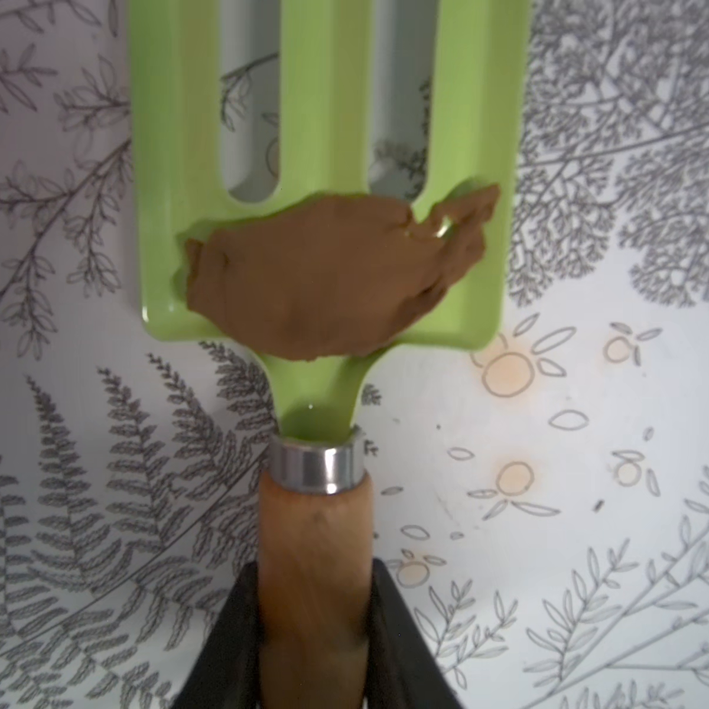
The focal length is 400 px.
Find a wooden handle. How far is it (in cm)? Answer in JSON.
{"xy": [315, 542], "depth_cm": 7.1}
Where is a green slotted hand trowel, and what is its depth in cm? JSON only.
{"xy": [185, 202], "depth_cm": 7.7}
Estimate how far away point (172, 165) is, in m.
0.077
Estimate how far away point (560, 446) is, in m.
0.094
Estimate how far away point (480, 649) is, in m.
0.105
